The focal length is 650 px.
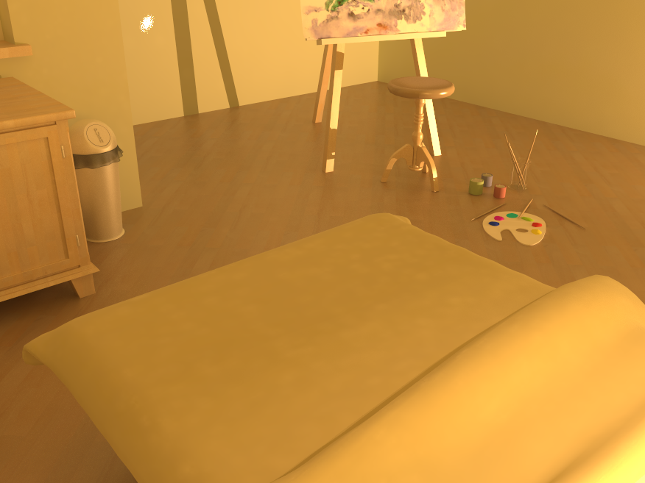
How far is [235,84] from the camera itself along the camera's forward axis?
16.5 ft

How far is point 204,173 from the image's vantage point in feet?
12.2

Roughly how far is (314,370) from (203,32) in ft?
12.6

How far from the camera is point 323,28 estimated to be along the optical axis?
349 centimetres

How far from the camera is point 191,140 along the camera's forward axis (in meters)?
4.29

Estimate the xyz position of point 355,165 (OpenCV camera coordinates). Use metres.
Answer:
(0.19, -0.45, 3.86)

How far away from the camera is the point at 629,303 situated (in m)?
1.63

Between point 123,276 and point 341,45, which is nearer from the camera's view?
point 123,276

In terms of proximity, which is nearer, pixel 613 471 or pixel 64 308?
pixel 613 471

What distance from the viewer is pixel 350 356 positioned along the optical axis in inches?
57.1

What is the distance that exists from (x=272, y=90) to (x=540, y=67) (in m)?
2.06

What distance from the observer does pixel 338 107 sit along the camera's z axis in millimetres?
3691

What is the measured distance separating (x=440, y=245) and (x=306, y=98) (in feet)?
11.9

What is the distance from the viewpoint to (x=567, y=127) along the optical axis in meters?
4.63

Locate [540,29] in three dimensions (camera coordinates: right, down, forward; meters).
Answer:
(1.55, -1.50, 4.58)

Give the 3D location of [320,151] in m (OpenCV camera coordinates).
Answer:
(-0.01, -0.57, 4.11)

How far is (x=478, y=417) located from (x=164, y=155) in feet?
10.4

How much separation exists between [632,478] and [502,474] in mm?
214

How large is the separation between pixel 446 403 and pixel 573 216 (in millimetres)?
2255

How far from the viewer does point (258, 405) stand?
1.30 m

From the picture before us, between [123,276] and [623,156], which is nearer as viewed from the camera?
[123,276]

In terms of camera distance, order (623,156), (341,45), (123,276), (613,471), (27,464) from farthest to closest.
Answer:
(623,156), (341,45), (123,276), (27,464), (613,471)

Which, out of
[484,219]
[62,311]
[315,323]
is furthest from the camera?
[484,219]
